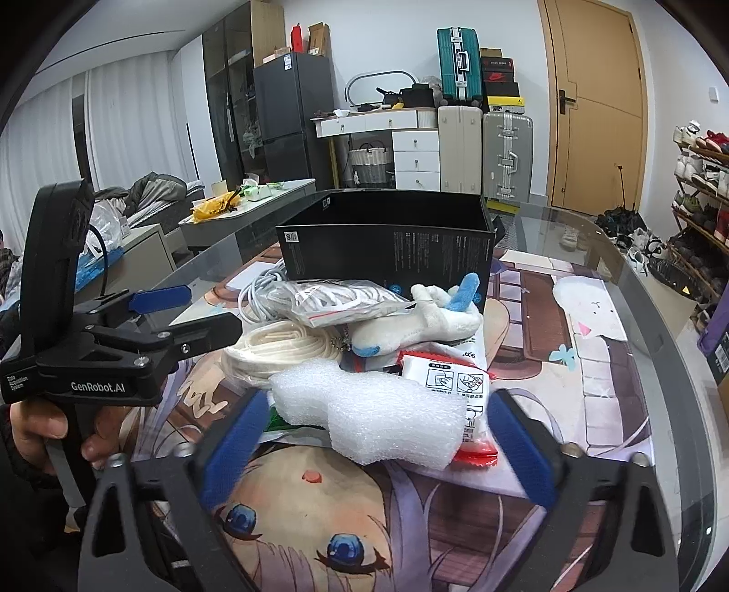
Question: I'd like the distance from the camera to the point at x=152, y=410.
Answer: Approximately 15.9 centimeters

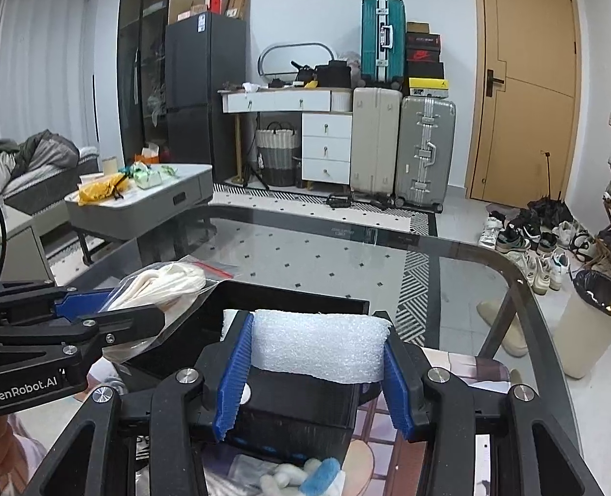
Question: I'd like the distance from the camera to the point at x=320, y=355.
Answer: Approximately 9.2 centimeters

